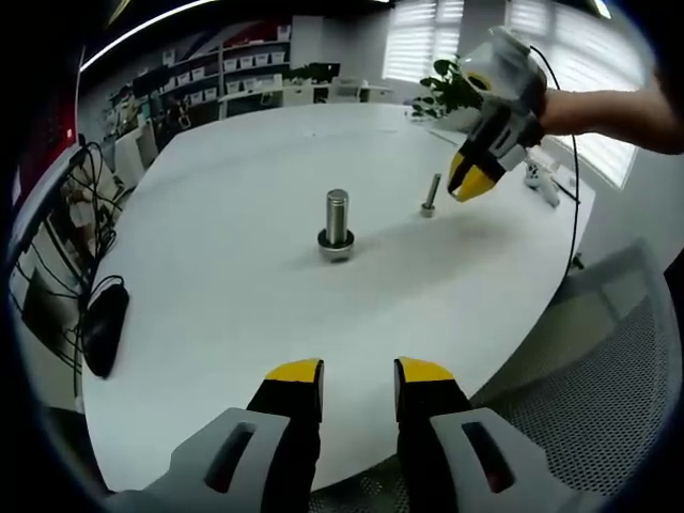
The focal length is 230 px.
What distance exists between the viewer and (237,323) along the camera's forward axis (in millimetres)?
169

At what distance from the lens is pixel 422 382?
0.281 feet

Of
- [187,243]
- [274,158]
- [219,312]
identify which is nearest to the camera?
[219,312]

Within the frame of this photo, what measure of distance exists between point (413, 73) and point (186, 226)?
3937mm

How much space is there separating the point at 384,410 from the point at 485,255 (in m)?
0.215

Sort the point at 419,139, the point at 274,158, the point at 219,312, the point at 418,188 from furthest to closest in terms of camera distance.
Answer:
the point at 419,139 → the point at 274,158 → the point at 418,188 → the point at 219,312

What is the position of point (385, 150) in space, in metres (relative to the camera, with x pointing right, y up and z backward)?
(0.068, 0.247, -0.463)

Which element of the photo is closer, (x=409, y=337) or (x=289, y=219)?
(x=409, y=337)

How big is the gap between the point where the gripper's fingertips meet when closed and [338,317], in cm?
6.0

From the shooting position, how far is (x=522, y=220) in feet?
1.066

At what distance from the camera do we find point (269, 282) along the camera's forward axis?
0.201m

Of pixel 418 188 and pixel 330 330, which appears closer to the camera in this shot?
pixel 330 330

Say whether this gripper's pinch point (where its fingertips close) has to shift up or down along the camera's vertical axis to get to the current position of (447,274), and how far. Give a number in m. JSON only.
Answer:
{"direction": "up", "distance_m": 0.036}

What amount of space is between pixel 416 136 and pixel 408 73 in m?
3.409

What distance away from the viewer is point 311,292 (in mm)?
198

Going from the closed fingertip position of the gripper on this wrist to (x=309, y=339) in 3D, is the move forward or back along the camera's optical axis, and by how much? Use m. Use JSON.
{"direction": "forward", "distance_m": 0.043}

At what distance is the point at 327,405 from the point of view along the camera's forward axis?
0.437 feet

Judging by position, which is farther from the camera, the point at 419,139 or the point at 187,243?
the point at 419,139

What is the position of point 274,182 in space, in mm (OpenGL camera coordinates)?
(-129, 124, -329)

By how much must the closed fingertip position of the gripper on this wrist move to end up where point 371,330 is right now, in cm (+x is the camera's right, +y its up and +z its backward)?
(1.6, -0.7, -5.2)

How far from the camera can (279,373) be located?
8.6 centimetres

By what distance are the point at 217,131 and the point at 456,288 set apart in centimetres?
85.1

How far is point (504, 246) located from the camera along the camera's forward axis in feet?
0.874

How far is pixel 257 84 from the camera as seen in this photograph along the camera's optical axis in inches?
85.26

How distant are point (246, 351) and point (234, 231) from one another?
15.3 cm

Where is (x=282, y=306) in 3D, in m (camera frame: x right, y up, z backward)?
(-0.062, -0.040, -0.185)

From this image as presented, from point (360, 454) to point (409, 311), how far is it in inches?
4.96
